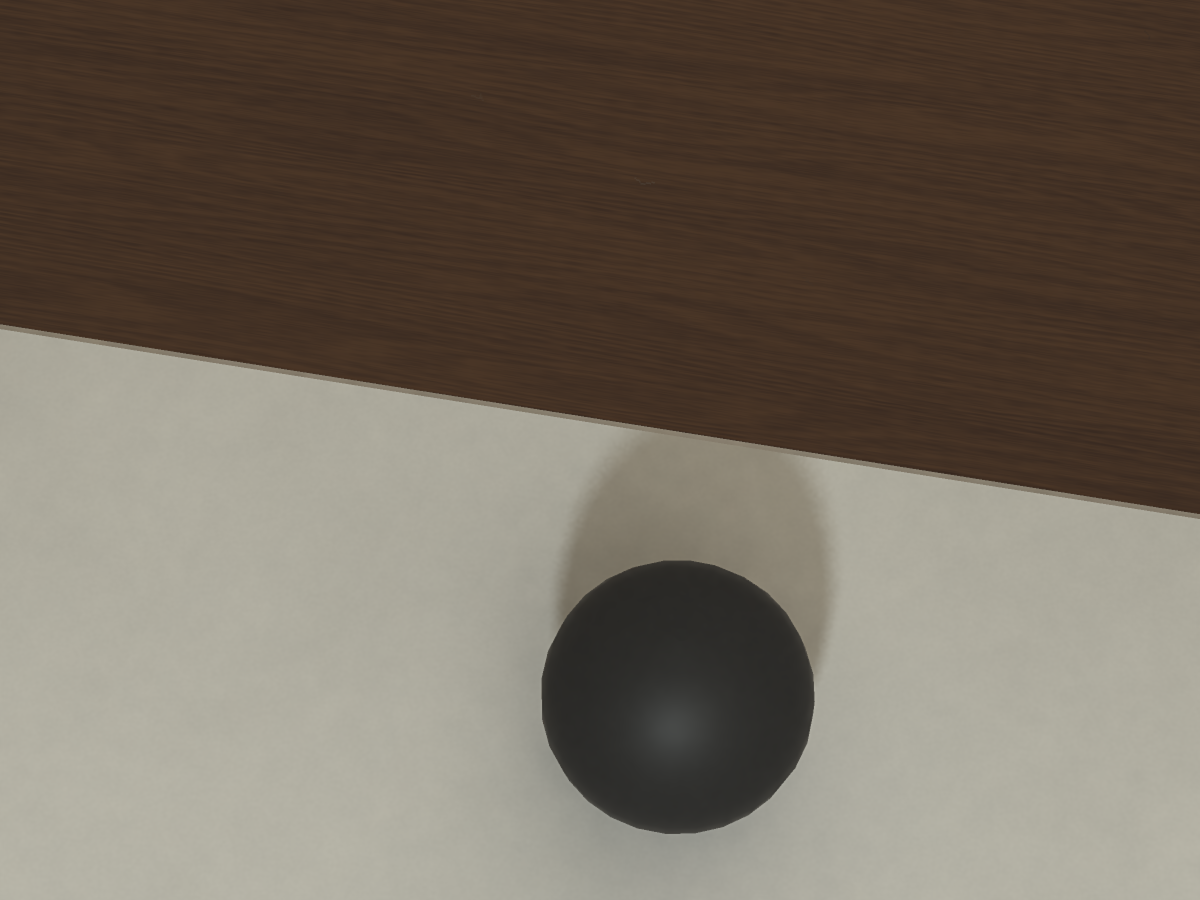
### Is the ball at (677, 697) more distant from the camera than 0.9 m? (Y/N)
N

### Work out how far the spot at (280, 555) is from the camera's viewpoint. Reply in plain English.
0.667 m or so.

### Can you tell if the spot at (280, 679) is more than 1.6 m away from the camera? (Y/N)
N

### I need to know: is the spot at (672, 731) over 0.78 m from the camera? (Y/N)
N

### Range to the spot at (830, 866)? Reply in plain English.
Close to 0.643 m.

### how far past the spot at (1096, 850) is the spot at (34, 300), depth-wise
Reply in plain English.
Estimated 0.847 m.

